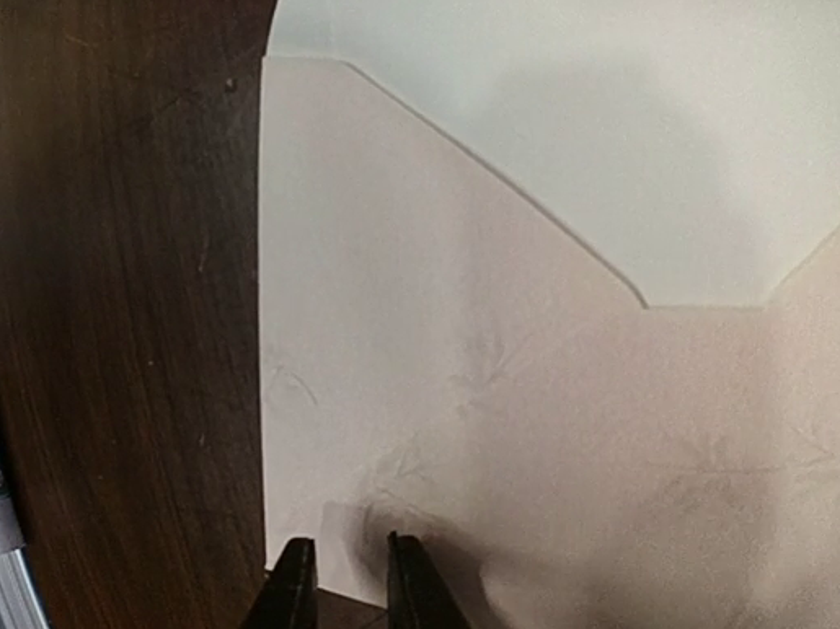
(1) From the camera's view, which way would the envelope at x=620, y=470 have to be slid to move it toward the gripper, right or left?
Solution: Left.
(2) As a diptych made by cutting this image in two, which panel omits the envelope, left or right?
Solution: Left.
